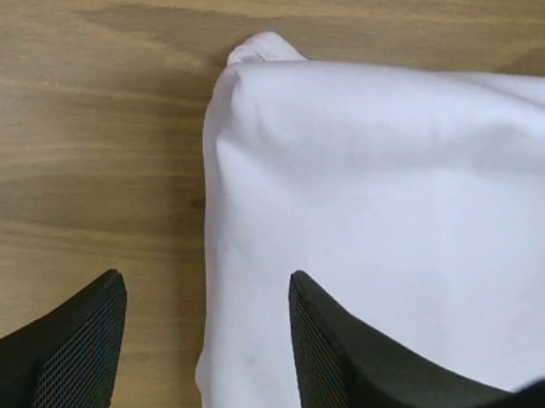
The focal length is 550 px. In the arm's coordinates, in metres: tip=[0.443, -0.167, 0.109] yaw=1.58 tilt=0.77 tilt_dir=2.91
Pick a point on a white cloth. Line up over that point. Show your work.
White cloth: at (482, 214)
Going straight down, the gripper lands at: (166, 232)
Offset right in the image ≈ 0.128 m
Offset up in the image ≈ 0.007 m
Image right, in the arm's axes = (cos(yaw), sin(yaw)) = (cos(1.58), sin(1.58)) = (-0.009, 1.000)
Image up, in the arm's axes = (-sin(yaw), cos(yaw)) = (-1.000, -0.009)
Move = offset right × image right + offset up × image up = 0.128 × (-0.009, 1.000) + 0.007 × (-1.000, -0.009) = (-0.008, 0.128) m
New position = tip + move = (0.443, -0.167) + (-0.008, 0.128) = (0.435, -0.039) m
Length of the move = √((-0.008)² + 0.128²) = 0.128 m
Lined up already (within 0.02 m)? 0.128 ≥ 0.02, so no
